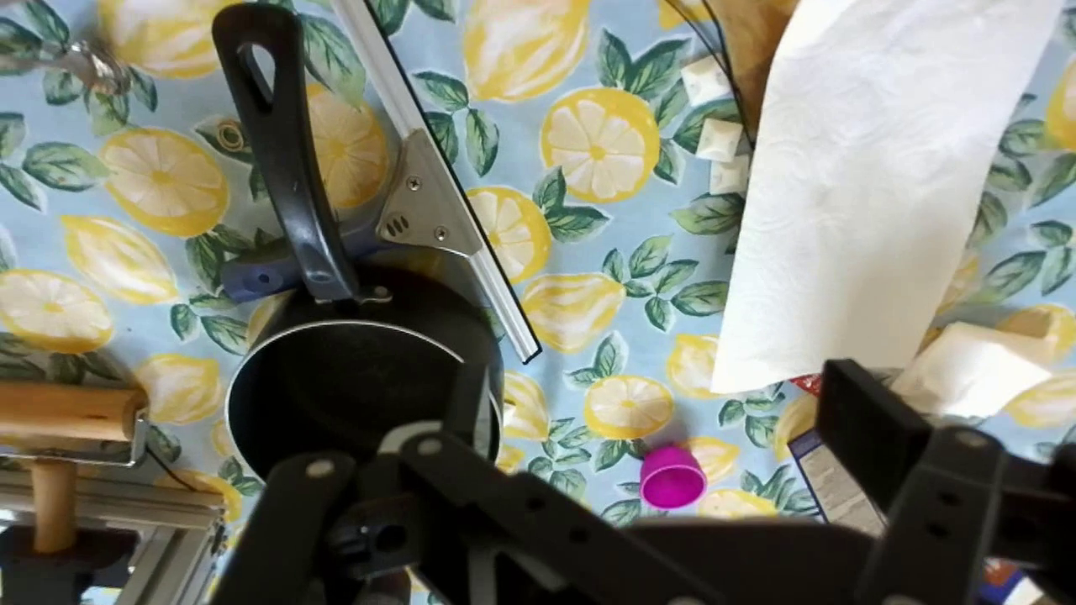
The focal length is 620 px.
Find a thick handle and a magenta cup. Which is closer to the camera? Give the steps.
Thick handle: at (252, 26), depth: about 28.1 cm
Magenta cup: at (670, 476), depth: about 54.0 cm
Comparison: 28.1 < 54.0
Closer to the camera: thick handle
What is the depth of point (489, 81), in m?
0.38
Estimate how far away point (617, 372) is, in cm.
50.4
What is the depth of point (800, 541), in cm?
9.2
